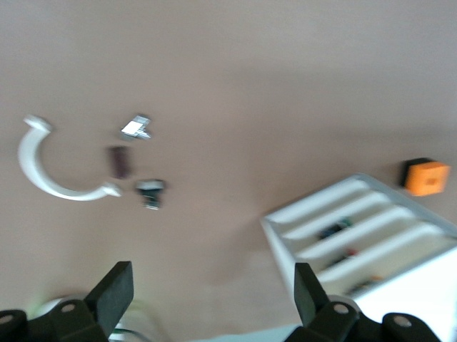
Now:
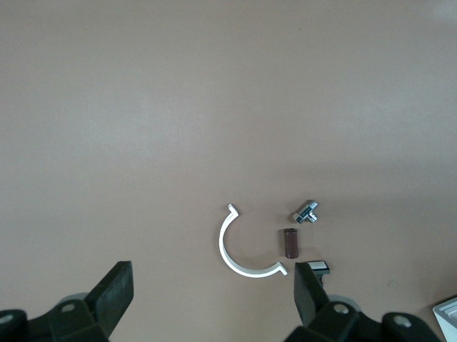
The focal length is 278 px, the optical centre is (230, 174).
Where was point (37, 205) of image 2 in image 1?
out of view
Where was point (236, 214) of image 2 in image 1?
[47, 129]
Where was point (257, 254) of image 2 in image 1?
[82, 174]
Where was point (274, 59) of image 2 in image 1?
out of view
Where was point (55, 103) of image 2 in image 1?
out of view
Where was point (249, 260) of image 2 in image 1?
[73, 181]
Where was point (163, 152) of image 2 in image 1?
out of view
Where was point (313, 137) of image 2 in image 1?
[139, 33]
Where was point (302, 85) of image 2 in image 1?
out of view
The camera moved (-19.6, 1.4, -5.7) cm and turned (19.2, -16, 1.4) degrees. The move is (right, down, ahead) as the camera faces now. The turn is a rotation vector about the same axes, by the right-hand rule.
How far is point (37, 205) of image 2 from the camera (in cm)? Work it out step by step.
In image 1: out of view, so can't triangulate
Depth: about 63.3 cm
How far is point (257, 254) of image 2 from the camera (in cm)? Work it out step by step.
In image 1: (82, 174)
Lens distortion: small
Without the rotation = (82, 174) rotated by (-19.2, 16, -1.4) degrees = (167, 269)
Disparity in x = 167 - 257 = -90 px
Pixels from centre = 167 - 230 = -63 px
Depth = (focal length * move right - pixels from centre * move ahead) / disparity = (278 * (-19.6) - (-63) * (-5.7)) / (-90) = (-5448.8 - 359.1) / (-90) = -5807.9 / (-90) = 64.5 cm
